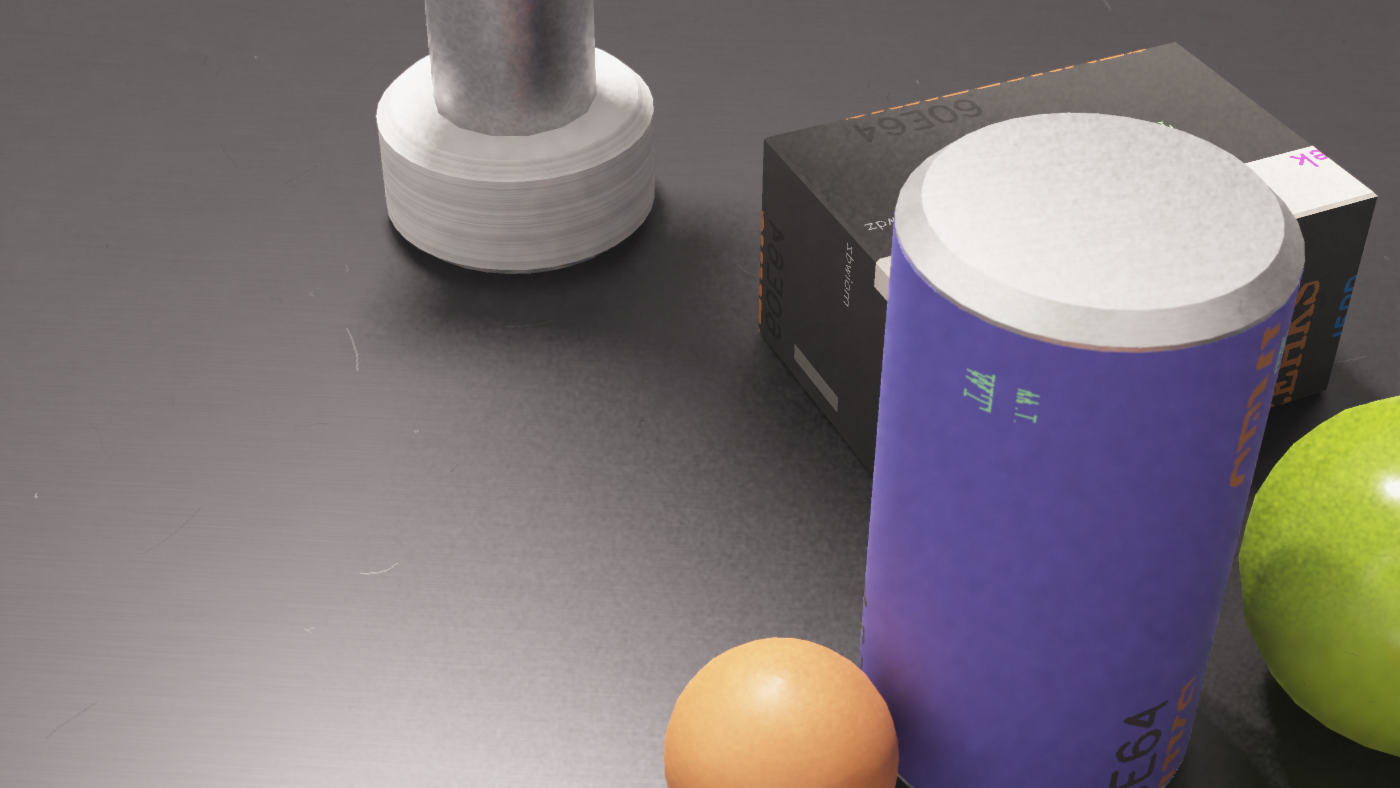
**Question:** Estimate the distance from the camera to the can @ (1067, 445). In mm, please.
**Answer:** 304 millimeters

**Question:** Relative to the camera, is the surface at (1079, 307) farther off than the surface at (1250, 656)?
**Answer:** no

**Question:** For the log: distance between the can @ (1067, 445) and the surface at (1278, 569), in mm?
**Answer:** 81 millimeters

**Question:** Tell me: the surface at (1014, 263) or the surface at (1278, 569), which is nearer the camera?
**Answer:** the surface at (1014, 263)

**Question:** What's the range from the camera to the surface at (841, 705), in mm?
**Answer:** 339 millimeters

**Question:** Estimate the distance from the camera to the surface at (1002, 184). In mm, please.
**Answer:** 319 millimeters

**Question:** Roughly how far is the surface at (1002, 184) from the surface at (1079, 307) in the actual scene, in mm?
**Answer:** 35 millimeters

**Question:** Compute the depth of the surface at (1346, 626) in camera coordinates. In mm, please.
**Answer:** 350 millimeters

